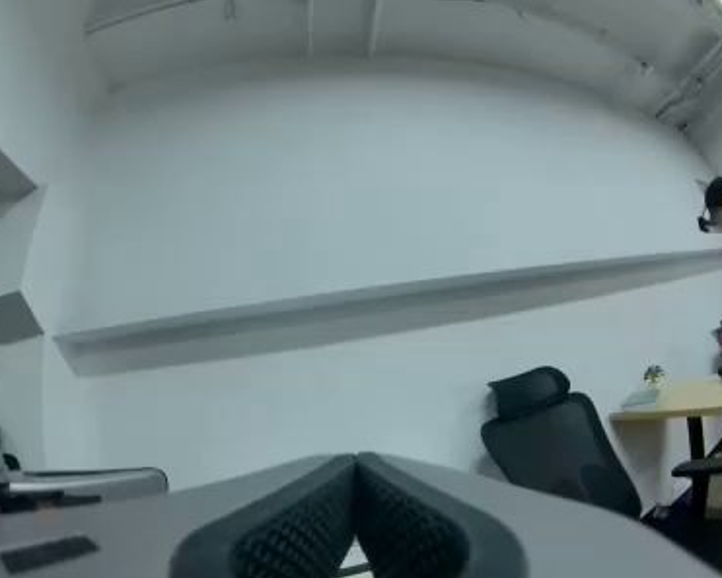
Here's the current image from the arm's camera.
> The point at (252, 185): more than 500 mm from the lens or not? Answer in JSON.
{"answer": true}
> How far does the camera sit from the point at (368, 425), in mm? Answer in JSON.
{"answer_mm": 1031}
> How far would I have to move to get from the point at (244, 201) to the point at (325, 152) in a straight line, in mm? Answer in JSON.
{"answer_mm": 448}
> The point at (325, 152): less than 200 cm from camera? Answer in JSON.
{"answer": true}
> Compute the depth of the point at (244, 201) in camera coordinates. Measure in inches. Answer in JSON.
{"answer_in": 45.1}
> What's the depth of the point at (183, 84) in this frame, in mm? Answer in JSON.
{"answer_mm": 1433}
